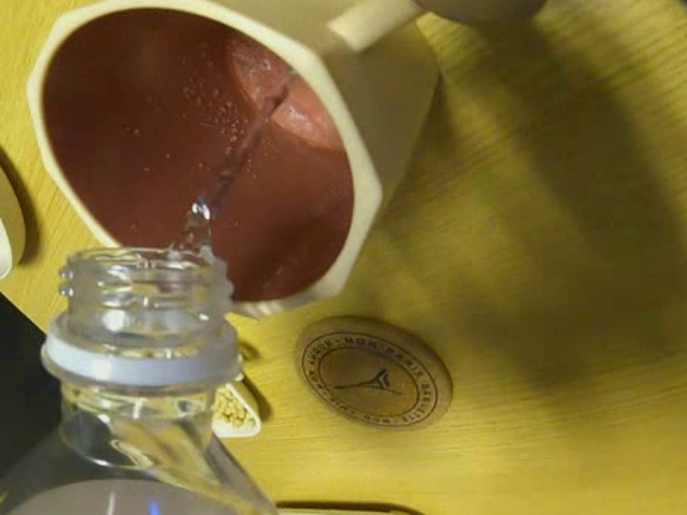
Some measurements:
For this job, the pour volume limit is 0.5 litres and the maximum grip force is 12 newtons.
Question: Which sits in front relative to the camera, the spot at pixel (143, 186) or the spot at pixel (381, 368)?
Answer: The nearer one is the spot at pixel (143, 186).

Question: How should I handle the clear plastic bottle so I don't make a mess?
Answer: Hold it gently without squeezing and tilt it slowly so the liquid doesn't splash.

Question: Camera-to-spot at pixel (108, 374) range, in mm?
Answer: Close to 66 mm.

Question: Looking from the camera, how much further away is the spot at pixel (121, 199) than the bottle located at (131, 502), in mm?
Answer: Roughly 60 mm.

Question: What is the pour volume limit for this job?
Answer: The pour volume limit is 0.5 litres.

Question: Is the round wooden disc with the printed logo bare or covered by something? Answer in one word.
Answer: Bare

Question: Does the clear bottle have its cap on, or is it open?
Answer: The clear bottle is open, with no cap on it.

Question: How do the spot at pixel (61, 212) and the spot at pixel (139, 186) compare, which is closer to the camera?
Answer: Going with the spot at pixel (139, 186).

